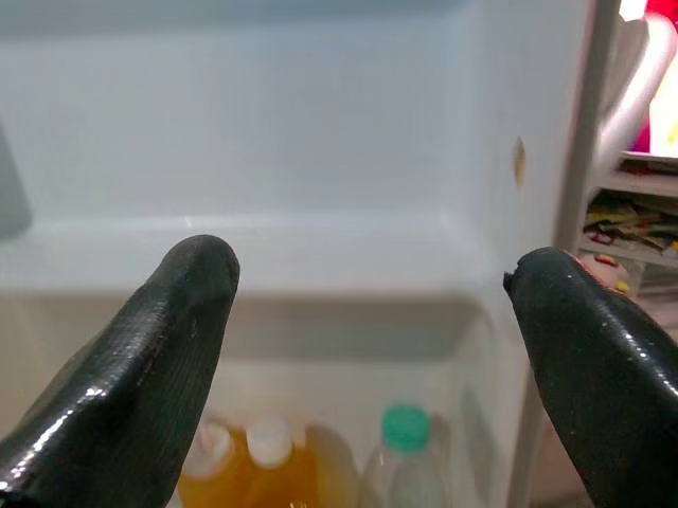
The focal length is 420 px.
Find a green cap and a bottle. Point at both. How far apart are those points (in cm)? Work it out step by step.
Green cap: pixel (406, 423), depth ≈ 25.4 cm
Bottle: pixel (400, 478), depth ≈ 27.7 cm
Offset across the image ≈ 4.6 cm
Depth offset = 27.7 - 25.4 = 2.3 cm
Distance = sqrt(offset across the image^2 + depth offset^2) = sqrt(4.6^2 + 2.3^2) = 5.1 cm
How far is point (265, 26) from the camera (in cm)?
19.7
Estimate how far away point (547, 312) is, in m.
0.09
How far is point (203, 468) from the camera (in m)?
0.29
